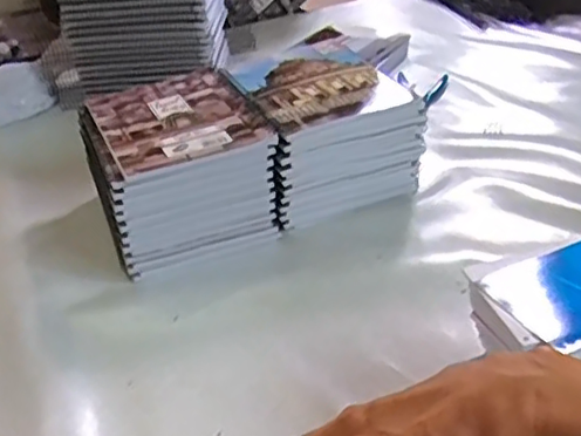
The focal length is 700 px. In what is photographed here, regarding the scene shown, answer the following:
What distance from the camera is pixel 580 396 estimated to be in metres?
0.307

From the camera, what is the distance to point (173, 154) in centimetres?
64.9

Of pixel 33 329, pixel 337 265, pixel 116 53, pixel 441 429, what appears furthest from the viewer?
pixel 116 53

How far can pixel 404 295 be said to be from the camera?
2.055 ft

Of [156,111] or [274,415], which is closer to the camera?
[274,415]

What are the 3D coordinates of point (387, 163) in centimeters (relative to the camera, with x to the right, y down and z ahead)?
(9.9, -5.6, 71.8)

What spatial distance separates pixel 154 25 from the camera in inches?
37.89

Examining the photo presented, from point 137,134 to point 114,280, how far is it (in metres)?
0.145

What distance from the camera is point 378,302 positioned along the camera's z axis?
0.623m

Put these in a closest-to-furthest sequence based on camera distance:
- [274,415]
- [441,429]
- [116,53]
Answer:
[441,429] → [274,415] → [116,53]

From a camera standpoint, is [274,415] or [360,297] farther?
[360,297]

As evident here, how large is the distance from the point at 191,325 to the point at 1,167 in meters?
0.430

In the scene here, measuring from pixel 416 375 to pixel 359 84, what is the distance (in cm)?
32.6

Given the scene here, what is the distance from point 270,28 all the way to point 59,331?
37.82 inches

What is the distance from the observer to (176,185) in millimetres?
642

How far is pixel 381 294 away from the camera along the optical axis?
0.631m

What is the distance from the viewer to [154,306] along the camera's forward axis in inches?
25.37

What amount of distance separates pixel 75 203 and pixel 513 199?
1.566 feet

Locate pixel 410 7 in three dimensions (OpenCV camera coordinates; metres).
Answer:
(0.228, -0.399, 1.335)

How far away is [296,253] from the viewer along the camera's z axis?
69.5cm

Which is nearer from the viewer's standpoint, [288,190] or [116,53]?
[288,190]

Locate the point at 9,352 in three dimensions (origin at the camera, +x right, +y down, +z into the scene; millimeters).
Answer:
(-239, 114, 595)

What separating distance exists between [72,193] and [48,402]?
0.319 metres
